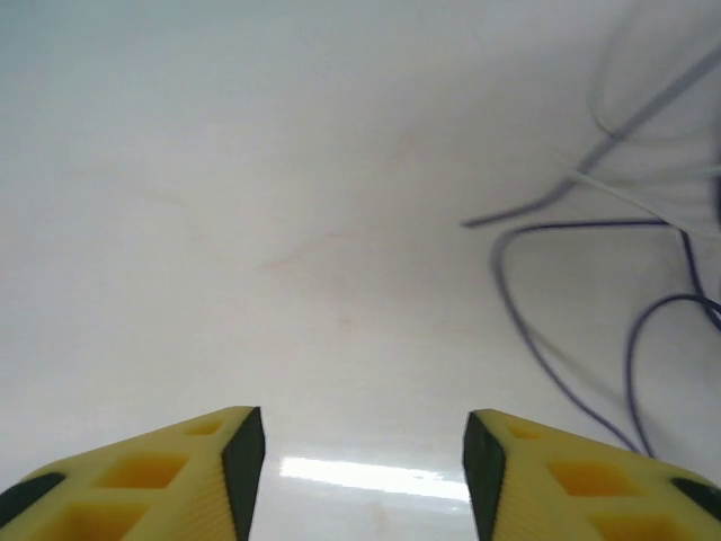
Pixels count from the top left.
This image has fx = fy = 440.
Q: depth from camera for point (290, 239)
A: 187 mm
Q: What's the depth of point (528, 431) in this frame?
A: 79 mm
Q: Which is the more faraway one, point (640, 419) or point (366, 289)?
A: point (366, 289)
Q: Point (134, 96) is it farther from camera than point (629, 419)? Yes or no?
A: yes
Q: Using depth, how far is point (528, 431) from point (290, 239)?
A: 131 mm
